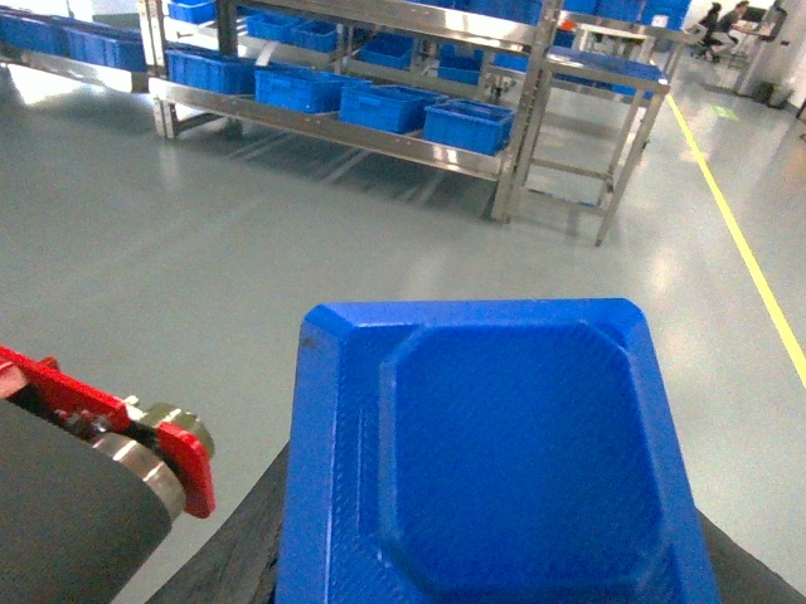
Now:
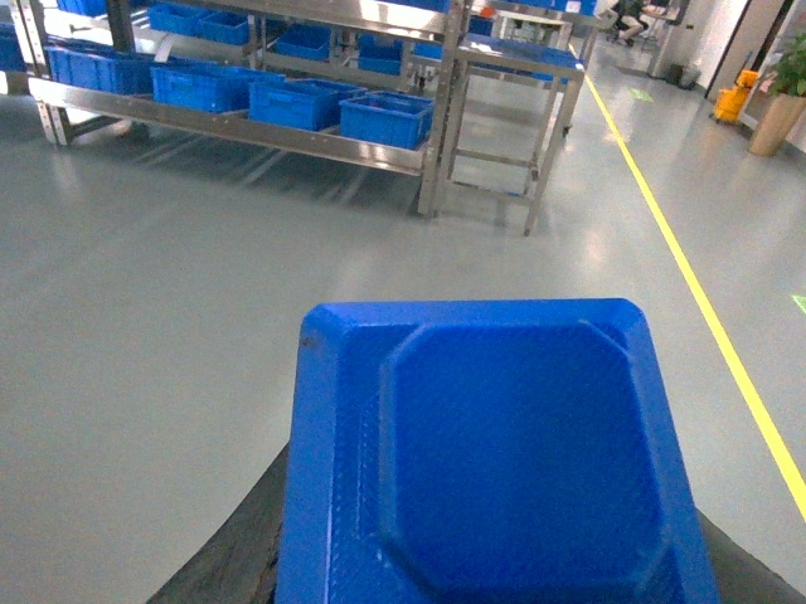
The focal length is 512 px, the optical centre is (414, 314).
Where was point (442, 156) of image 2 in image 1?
[519, 164]
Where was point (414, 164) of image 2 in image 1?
[492, 169]
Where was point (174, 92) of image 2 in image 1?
[273, 93]
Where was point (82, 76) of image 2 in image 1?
[195, 77]
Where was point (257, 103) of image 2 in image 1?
[348, 106]
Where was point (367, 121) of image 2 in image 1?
[450, 126]
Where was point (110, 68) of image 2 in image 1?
[219, 70]
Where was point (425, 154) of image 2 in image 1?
[502, 160]
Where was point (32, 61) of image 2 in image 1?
[153, 62]
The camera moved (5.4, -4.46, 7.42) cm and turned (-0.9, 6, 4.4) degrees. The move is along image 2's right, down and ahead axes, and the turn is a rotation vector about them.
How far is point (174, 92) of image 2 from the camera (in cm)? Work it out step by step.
In image 1: (273, 93)
Lens distortion: small
With the camera's turn undone = (273, 93) rotated by (0.9, -6, -4.4) degrees = (194, 89)
Parallax in x = 194 − 174 = 20 px
Pixels from centre = 194 − 414 = -220 px
Depth = (focal length × move right − pixels from centre × move ahead) / parallax = (512 × 5.4 − (-220) × 7.42) / 20 = (2764.8 − (-1632.4)) / 20 = 4397.2 / 20 = 219.9 cm
